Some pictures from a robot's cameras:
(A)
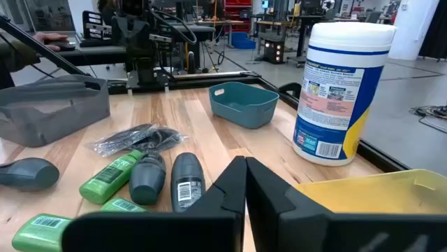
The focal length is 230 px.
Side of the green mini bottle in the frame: left.
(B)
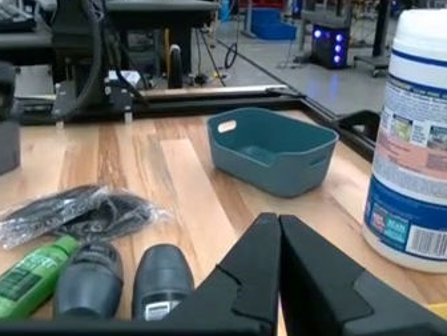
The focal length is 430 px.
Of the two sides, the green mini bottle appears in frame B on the left.
